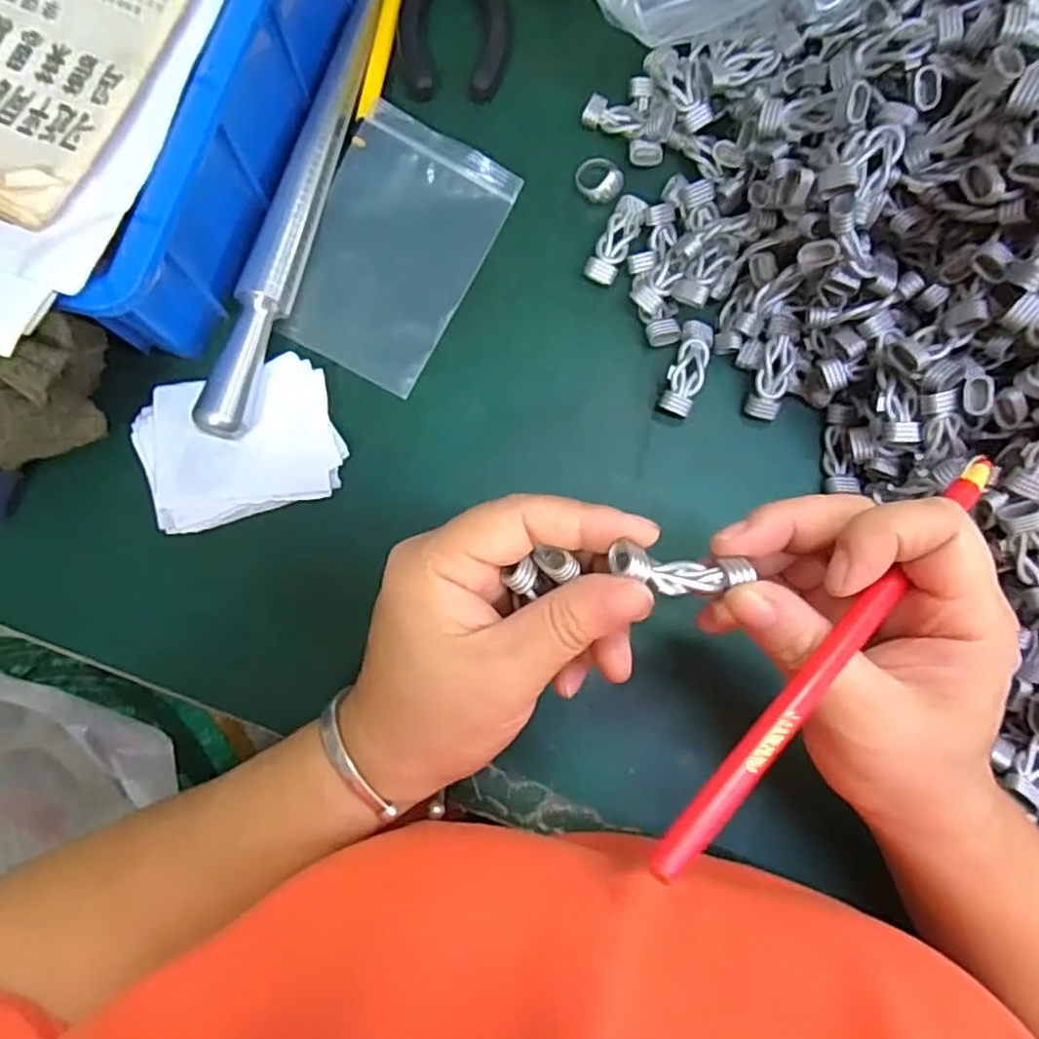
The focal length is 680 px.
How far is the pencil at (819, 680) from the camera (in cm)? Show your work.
Opposite edges: (991, 462), (655, 877)
Actual size across the line of sight ~ 15.6 cm
Size in the image = sqrt((991 - 655)**2 + (877 - 462)**2) = 534 px
Depth = focal length * actual size / size in the image = 680 * 15.6 / 534 = 19.9 cm
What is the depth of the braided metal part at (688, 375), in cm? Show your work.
Opposite edges: (703, 322), (672, 417)
Actual size across the line of sight ~ 4.6 cm
Size in the image = sqrt((703 - 672)**2 + (417 - 322)**2) = 100 px
Depth = focal length * actual size / size in the image = 680 * 4.6 / 100 = 31.3 cm
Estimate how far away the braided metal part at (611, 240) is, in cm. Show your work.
Opposite edges: (638, 197), (595, 283)
Actual size across the line of sight ~ 4.5 cm
Size in the image = sqrt((638 - 595)**2 + (283 - 197)**2) = 96 px
Depth = focal length * actual size / size in the image = 680 * 4.5 / 96 = 31.9 cm
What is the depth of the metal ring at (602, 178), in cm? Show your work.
Opposite edges: (574, 180), (624, 180)
Actual size across the line of sight ~ 2.4 cm
Size in the image = 624 - 574 = 50 px
Depth = focal length * actual size / size in the image = 680 * 2.4 / 50 = 32.6 cm
